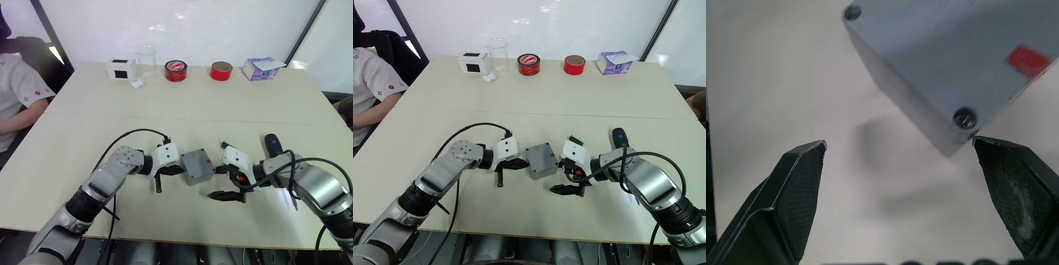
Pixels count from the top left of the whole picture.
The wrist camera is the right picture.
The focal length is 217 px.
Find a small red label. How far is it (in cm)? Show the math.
Pixel: (1031, 60)
Edge pixels: (1012, 51), (1043, 70)
Size in the image = √((1043 - 1012)² + (70 - 51)²) = 36 px
Physical size ≈ 1.3 cm
Depth = focal length · physical size / size in the image = 217 · 1.3 / 36 = 7.8 cm
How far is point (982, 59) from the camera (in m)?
0.083
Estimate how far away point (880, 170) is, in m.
0.130
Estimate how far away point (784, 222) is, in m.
0.060
